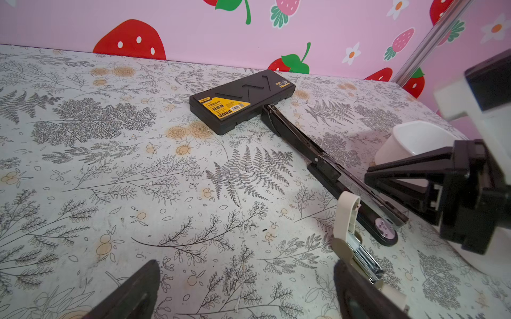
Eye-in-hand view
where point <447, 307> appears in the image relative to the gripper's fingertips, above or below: below
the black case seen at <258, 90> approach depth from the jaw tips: 0.348 meters
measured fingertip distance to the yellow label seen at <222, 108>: 0.273 meters
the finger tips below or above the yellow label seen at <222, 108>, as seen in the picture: below
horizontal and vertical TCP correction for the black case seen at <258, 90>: right by 0.026 meters and up by 0.054 meters
